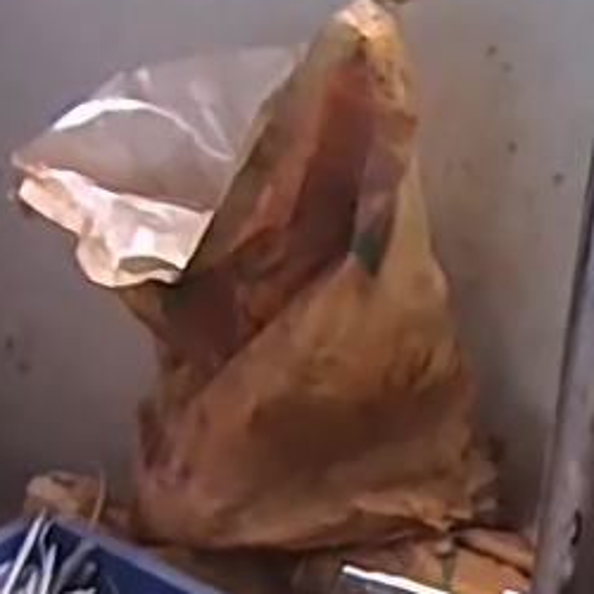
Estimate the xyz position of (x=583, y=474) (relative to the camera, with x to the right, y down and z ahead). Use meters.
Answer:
(0.108, 0.067, 0.502)

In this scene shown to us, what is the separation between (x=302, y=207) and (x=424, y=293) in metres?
0.128

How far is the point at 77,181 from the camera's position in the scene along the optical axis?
1.198 metres

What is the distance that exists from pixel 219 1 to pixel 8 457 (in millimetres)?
689

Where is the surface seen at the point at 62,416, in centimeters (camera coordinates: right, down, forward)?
(-28.6, 14.7, 169.1)

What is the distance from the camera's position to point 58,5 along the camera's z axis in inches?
60.64

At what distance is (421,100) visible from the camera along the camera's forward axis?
125.4 centimetres

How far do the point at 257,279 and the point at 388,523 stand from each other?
24.2 centimetres

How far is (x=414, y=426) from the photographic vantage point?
120.3 cm

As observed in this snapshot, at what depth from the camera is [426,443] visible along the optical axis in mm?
1205

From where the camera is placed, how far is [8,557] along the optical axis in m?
1.141

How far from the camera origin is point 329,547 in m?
1.186

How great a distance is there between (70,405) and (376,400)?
0.610 m

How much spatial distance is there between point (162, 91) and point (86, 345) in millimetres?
517

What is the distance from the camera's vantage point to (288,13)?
4.216ft

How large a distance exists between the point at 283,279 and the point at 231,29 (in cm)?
29.0

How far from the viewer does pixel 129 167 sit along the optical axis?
4.118 ft

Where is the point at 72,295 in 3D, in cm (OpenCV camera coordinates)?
(-27.0, -0.1, 166.7)
